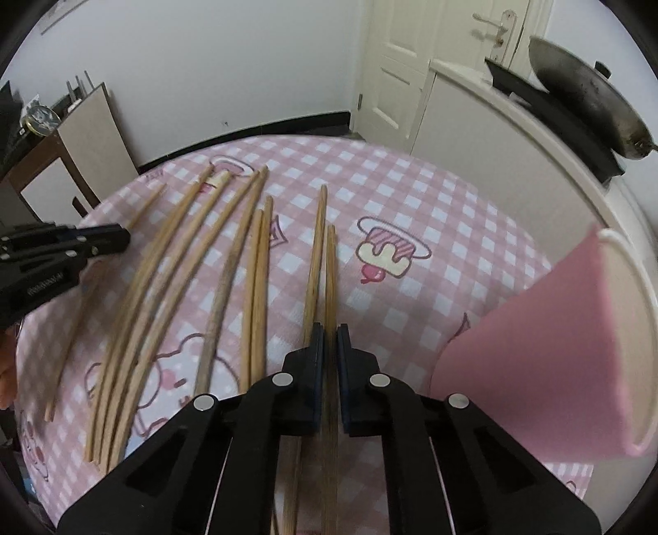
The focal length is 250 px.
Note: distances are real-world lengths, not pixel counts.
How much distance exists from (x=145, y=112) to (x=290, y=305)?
1438 millimetres

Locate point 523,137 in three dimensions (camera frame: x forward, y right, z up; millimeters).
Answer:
(229, 261, 176)

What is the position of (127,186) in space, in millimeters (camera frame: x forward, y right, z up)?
(189, -203, 84)

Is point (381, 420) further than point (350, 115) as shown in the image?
No

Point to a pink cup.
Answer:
[547, 354]

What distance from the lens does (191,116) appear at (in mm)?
1045

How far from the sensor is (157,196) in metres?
0.18

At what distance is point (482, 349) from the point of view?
3.39 inches

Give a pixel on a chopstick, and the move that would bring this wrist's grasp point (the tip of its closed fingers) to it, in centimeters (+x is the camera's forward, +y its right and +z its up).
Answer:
(331, 268), offset (2.6, 0.1, 3.7)

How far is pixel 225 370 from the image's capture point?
0.12m

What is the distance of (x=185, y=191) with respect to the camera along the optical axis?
0.18 meters

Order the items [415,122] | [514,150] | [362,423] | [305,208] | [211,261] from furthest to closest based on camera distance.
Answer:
[415,122] → [514,150] → [305,208] → [211,261] → [362,423]

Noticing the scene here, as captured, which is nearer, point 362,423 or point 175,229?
point 362,423

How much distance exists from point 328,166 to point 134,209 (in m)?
0.18

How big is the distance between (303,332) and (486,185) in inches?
14.22

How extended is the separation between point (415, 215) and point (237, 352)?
15.4cm

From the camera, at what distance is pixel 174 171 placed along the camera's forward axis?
0.650ft

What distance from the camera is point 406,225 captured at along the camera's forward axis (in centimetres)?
17.7

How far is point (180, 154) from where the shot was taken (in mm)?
1198
